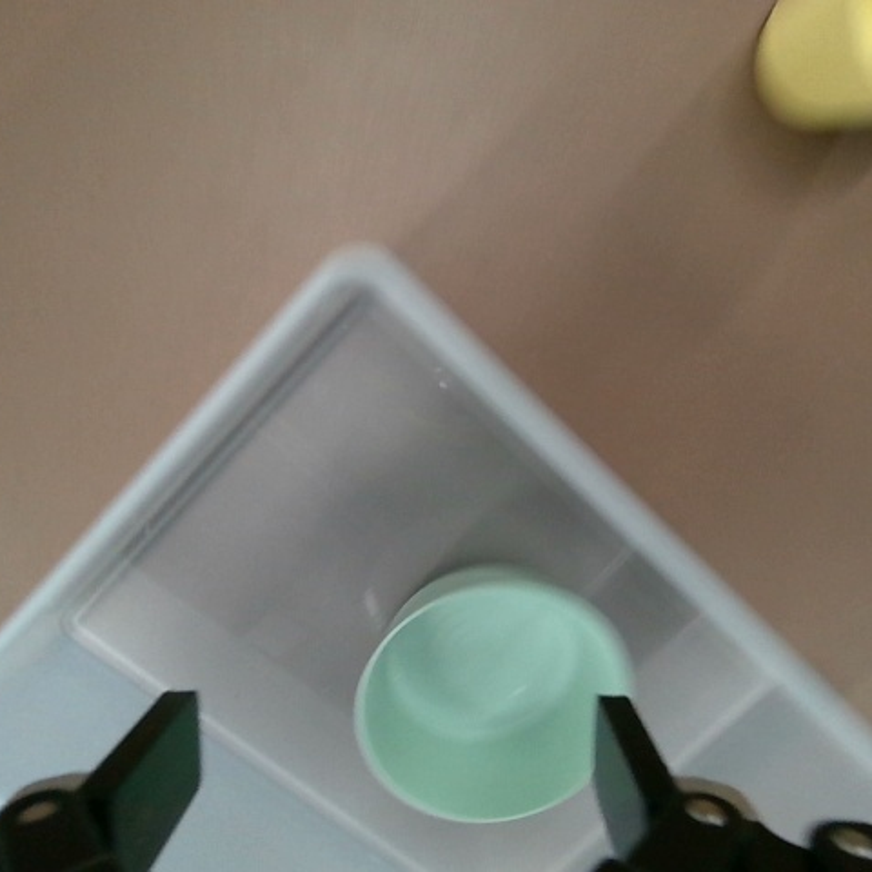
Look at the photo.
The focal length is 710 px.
In a 1x2 grid whose cells are indexed by increasing x, which cell contains the yellow cup located at (840,62), column 1 or column 0?
=> column 1
Should a planner that only sees the right half of the picture be able to grasp the yellow cup located at (840,62)?
=> yes
